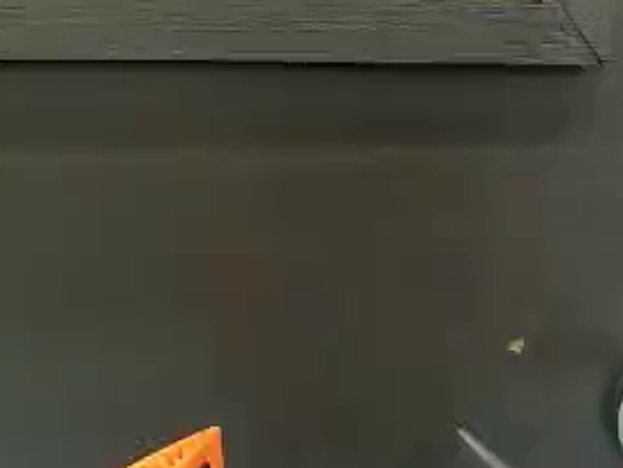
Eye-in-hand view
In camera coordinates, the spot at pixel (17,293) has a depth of 228 millimetres.
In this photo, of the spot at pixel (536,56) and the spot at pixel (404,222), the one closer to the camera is the spot at pixel (536,56).
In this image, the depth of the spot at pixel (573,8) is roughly 176 millimetres.
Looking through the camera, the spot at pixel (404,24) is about 183 millimetres away.
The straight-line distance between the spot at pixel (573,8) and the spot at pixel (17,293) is 221 millimetres.
